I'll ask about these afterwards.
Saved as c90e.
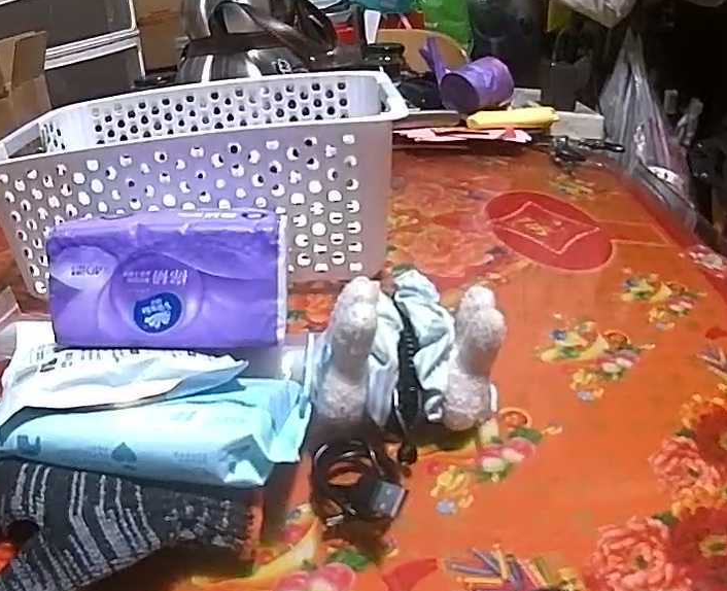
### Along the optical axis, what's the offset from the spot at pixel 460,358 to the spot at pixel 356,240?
The spot at pixel 356,240 sits deeper in the scene than the spot at pixel 460,358, by 12.7 cm.

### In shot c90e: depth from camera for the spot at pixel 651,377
The spot at pixel 651,377 is at a depth of 35.3 cm.

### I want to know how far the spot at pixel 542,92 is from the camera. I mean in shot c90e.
Relative to the camera, the spot at pixel 542,92 sits at a depth of 83.6 cm.

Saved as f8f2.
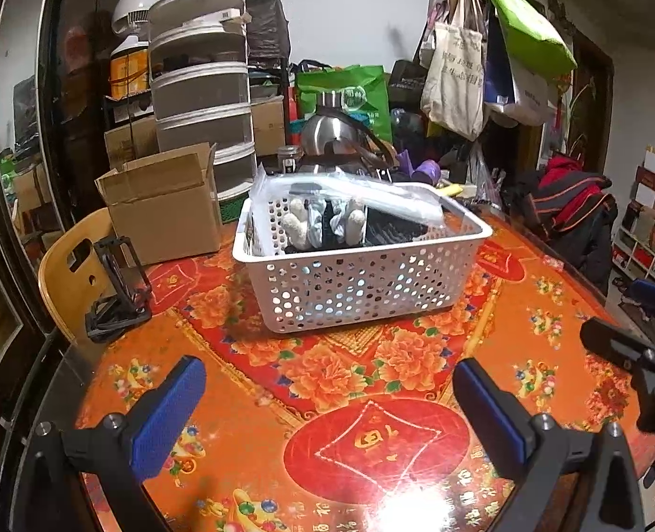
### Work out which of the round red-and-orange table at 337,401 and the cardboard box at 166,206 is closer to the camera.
Between the cardboard box at 166,206 and the round red-and-orange table at 337,401, the nearer to the camera turns out to be the round red-and-orange table.

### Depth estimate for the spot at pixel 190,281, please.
The depth of the spot at pixel 190,281 is 46.3 cm.

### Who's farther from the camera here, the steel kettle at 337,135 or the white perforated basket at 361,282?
Between the steel kettle at 337,135 and the white perforated basket at 361,282, the greater distance from the camera belongs to the steel kettle.

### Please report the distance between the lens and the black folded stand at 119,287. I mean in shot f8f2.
From the look of it, the black folded stand at 119,287 is 32.8 cm from the camera.

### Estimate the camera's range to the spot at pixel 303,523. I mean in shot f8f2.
The z-distance from the camera to the spot at pixel 303,523 is 16.8 cm.

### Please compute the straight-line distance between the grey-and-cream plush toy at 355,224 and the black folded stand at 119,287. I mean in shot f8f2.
The real-world distance between the grey-and-cream plush toy at 355,224 and the black folded stand at 119,287 is approximately 32.7 cm.

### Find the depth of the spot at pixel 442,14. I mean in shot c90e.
The spot at pixel 442,14 sits 120.4 cm from the camera.

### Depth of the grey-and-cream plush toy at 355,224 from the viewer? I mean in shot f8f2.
The grey-and-cream plush toy at 355,224 lies at roughly 33.0 cm from the camera.

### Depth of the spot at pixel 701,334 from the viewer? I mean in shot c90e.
The spot at pixel 701,334 appears at a camera distance of 39.9 cm.

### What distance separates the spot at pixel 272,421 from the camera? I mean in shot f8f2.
Looking through the camera, the spot at pixel 272,421 is about 25.6 cm away.

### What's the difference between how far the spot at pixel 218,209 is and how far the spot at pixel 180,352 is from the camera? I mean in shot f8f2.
Along the viewing axis, the spot at pixel 218,209 lies beyond the spot at pixel 180,352 by 25.2 cm.

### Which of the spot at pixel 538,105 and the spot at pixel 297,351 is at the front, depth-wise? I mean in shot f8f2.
When the spot at pixel 538,105 and the spot at pixel 297,351 are compared by distance to the camera, the closer is the spot at pixel 297,351.

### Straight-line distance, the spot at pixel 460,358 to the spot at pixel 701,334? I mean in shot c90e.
A string stretched from the spot at pixel 460,358 to the spot at pixel 701,334 would measure 22.2 cm.

